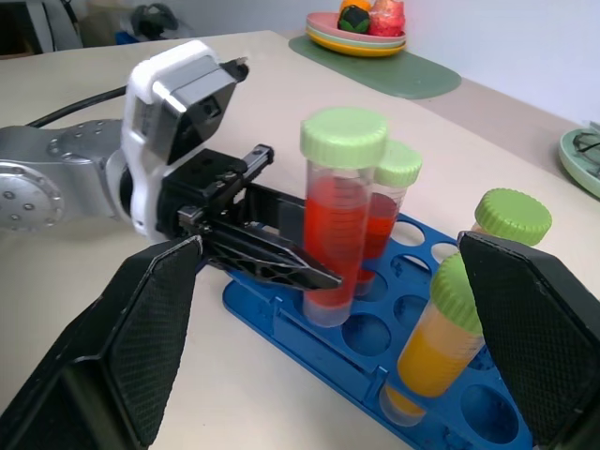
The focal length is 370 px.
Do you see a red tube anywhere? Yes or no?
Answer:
yes
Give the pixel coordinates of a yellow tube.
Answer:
x=433, y=342
